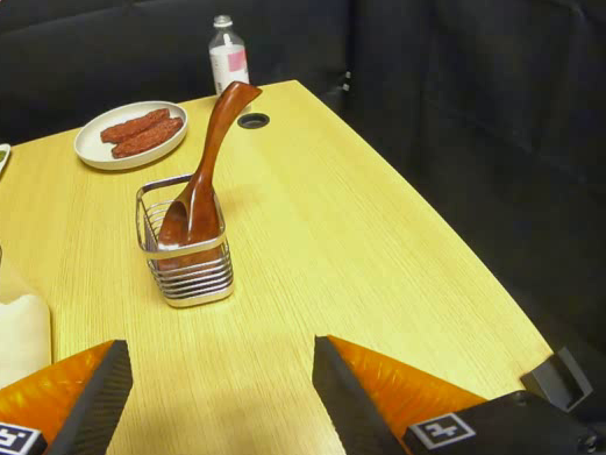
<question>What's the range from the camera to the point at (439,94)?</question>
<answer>81.3cm</answer>
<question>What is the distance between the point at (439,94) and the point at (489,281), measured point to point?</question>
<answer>62.2cm</answer>
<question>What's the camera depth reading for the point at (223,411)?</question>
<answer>26.9cm</answer>
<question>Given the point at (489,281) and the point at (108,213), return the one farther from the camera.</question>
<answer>the point at (108,213)</answer>
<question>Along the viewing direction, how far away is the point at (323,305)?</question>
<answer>35.6cm</answer>
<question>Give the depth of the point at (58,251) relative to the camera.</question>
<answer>39.0cm</answer>
